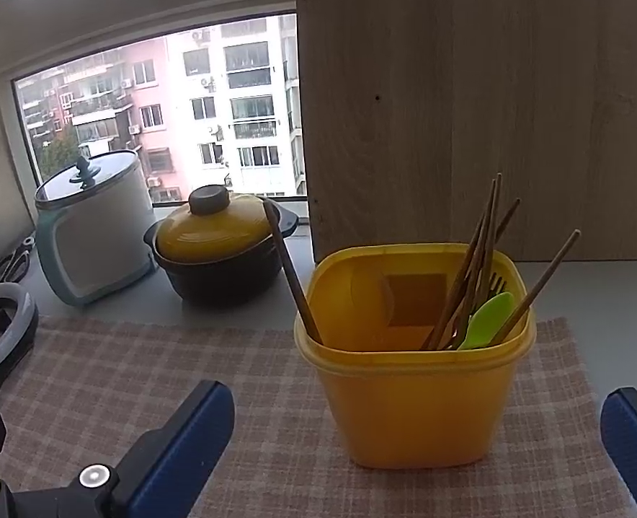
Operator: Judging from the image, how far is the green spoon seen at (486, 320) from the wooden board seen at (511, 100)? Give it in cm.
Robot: 30.6
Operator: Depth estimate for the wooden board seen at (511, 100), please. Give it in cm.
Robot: 44.2
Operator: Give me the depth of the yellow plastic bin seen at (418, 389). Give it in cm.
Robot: 24.2
